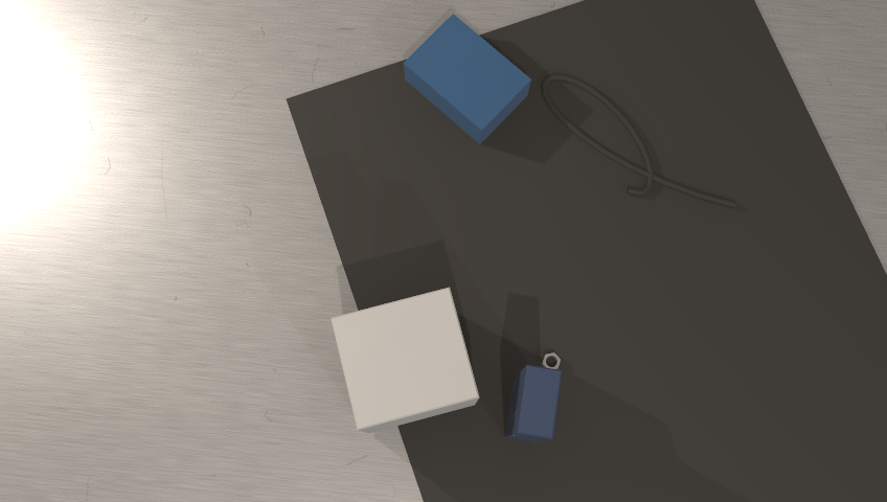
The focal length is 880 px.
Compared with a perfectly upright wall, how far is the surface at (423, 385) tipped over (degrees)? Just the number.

90

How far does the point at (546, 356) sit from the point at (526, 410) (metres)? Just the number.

0.096

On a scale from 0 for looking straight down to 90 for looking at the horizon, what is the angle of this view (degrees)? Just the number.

13

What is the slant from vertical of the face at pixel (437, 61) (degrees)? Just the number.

90

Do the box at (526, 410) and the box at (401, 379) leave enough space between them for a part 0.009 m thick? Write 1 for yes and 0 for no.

1

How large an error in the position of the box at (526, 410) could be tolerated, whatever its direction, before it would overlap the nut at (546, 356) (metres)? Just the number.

0.009

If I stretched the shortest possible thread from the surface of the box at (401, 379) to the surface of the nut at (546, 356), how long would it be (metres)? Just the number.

0.046

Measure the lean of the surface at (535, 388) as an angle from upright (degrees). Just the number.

90

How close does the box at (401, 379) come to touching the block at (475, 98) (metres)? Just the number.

0.108

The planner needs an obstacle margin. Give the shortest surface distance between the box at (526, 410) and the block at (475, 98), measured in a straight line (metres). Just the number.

0.150

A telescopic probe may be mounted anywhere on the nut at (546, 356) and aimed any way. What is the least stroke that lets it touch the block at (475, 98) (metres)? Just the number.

0.139

